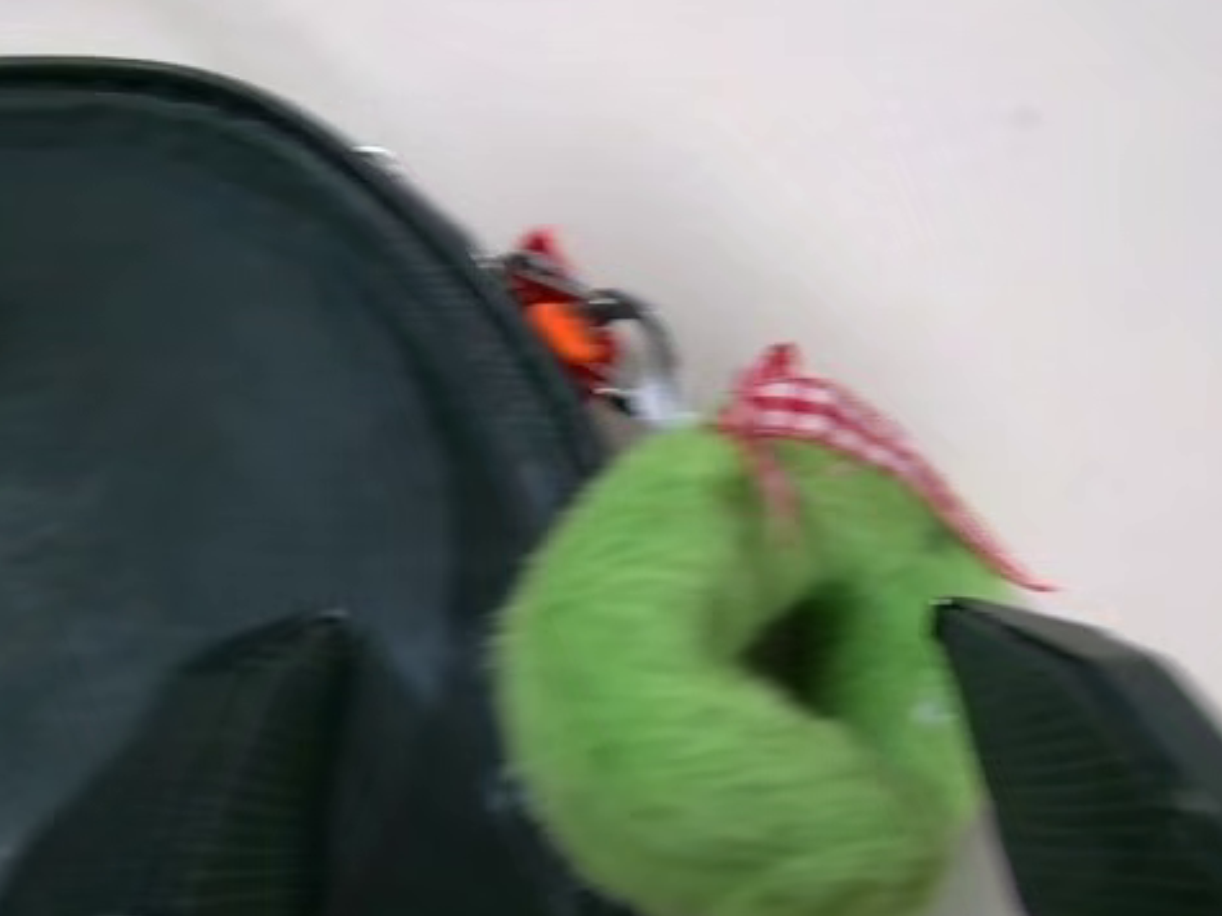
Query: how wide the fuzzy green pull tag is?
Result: about 4.8 cm
